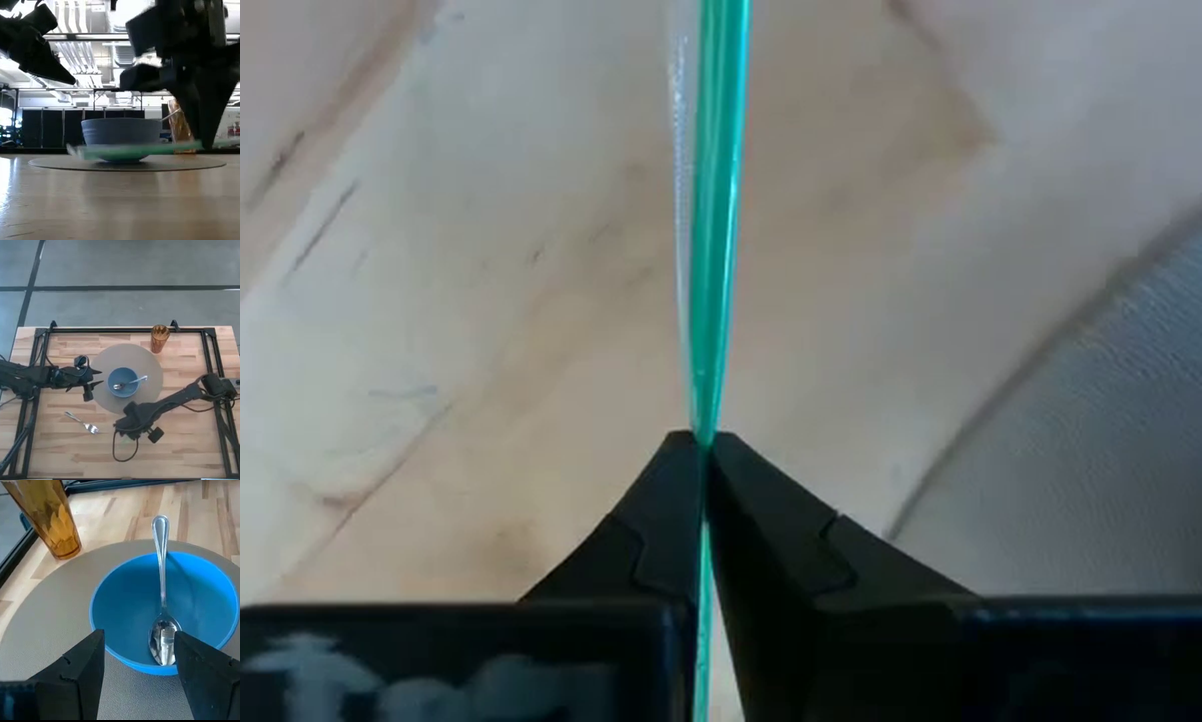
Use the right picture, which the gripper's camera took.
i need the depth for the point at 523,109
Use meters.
0.111m
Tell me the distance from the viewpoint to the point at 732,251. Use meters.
0.125m
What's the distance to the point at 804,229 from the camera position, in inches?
5.0in
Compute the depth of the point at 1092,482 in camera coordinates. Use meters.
0.158m
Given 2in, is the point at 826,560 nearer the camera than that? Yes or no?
no
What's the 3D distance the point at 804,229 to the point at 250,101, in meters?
0.102m
